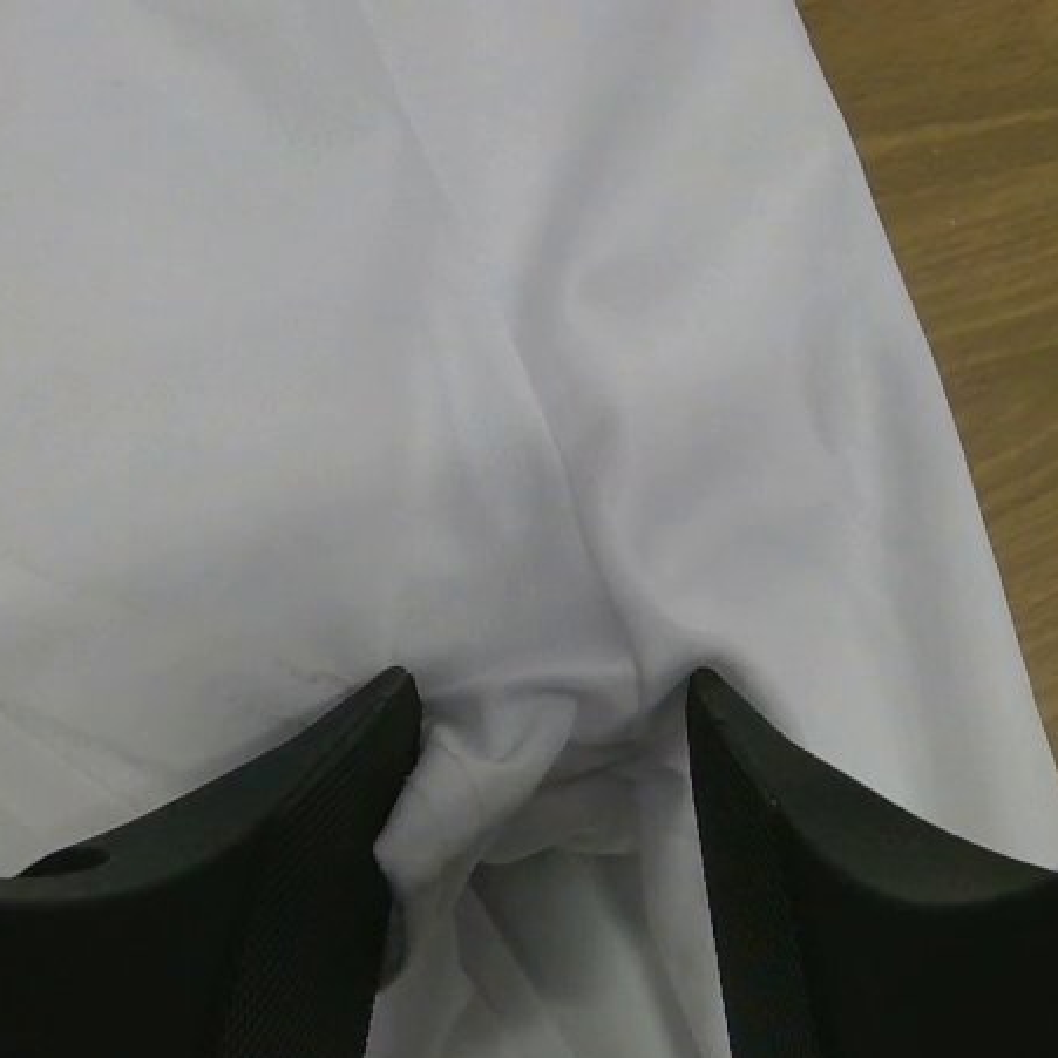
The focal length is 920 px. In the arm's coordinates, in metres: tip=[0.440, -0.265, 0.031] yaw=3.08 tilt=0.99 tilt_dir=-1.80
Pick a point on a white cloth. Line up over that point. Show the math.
White cloth: at (294, 346)
Going straight down, the gripper lands at: (545, 689)
Gap right in the image ~ -0.041 m
Gap up in the image ~ 0.056 m
Image right, in the arm's axes = (cos(yaw), sin(yaw)) = (cos(3.08), sin(3.08)) = (-0.998, 0.062)
Image up, in the arm's axes = (-sin(yaw), cos(yaw)) = (-0.062, -0.998)
Move = gap right * image right + gap up * image up = -0.041 * (-0.998, 0.062) + 0.056 * (-0.062, -0.998) = (0.037, -0.058) m
New position = tip + move = (0.440, -0.265) + (0.037, -0.058) = (0.477, -0.323) m
Distance to move = sqrt(0.037**2 + (-0.058)**2) = 0.069 m
Lined up before moving (within 0.02 m)? 0.069 >= 0.02, so no
